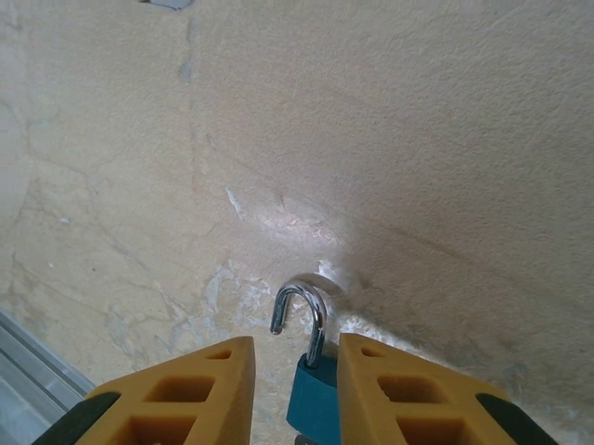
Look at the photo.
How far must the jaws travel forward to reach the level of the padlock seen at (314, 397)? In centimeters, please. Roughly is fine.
1 centimeter from the fingertips.

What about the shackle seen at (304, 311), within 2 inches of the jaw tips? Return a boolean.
true

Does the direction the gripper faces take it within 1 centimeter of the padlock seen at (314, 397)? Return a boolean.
false

